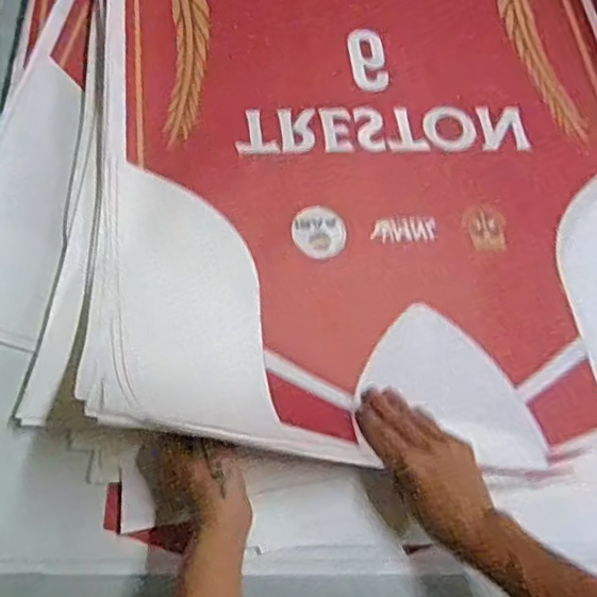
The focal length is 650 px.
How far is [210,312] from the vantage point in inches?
25.35

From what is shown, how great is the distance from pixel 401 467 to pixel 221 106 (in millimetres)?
430

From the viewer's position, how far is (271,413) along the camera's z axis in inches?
23.91

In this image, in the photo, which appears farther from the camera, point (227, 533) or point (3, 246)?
point (3, 246)

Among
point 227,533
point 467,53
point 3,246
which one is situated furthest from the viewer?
point 467,53

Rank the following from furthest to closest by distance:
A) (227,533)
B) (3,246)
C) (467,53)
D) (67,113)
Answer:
(467,53) > (67,113) > (3,246) > (227,533)

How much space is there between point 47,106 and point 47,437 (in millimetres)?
367

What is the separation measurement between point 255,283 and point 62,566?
0.316m

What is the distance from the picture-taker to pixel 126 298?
0.618 m

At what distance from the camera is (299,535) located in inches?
24.38

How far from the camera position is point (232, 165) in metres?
0.716

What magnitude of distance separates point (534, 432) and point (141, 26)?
23.95 inches

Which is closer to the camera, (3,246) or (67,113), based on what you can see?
(3,246)

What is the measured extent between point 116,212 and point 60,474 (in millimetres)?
261

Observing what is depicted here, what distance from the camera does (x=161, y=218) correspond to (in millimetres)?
669

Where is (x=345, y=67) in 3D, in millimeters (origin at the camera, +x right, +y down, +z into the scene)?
(53, -286, 802)

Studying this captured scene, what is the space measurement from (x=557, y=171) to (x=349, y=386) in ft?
1.199

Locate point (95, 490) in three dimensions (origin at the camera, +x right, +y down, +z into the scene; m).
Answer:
(-0.185, 0.171, 0.581)

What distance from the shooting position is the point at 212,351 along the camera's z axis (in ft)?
2.047

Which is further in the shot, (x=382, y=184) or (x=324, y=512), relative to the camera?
(x=382, y=184)

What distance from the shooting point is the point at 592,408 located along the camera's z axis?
0.729m

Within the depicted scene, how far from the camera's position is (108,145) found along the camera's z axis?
676 millimetres

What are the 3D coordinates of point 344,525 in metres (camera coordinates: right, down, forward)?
(0.035, 0.202, 0.630)
